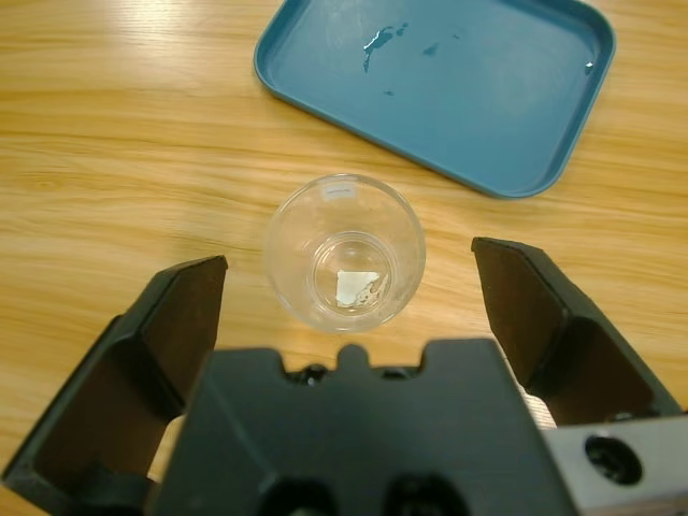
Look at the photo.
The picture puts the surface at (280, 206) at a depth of 232 mm.
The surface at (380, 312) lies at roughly 217 mm from the camera.
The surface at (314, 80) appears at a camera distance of 243 mm.
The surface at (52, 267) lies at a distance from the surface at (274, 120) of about 202 mm.
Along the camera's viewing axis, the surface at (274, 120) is 243 mm out.
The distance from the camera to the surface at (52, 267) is 239 mm.
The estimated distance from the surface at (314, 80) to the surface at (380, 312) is 183 mm.
